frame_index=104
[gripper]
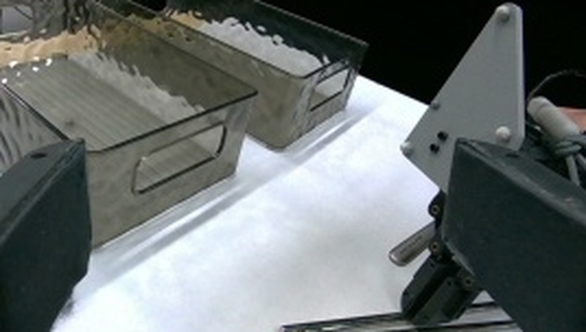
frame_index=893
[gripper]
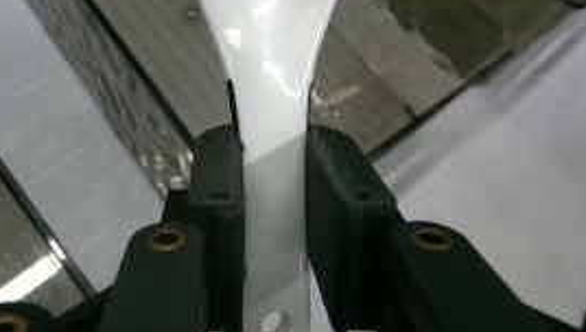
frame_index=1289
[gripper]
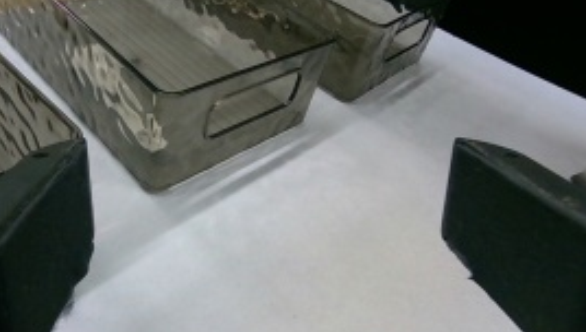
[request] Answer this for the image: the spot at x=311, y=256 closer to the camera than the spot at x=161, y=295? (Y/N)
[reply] N
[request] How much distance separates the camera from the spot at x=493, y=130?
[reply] 44.9 centimeters
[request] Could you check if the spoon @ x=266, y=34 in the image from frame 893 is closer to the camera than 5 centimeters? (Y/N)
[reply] N
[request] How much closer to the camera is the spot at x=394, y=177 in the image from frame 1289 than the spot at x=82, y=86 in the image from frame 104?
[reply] 7.6 centimeters
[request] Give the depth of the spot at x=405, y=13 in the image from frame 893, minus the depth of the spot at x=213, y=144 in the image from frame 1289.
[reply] -4.2 centimeters
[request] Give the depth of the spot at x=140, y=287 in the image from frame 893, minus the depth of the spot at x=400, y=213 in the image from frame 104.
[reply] -34.6 centimeters
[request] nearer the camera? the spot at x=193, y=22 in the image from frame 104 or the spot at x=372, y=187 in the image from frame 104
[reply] the spot at x=372, y=187 in the image from frame 104
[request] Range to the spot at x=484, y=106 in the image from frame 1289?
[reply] 48.0 centimeters
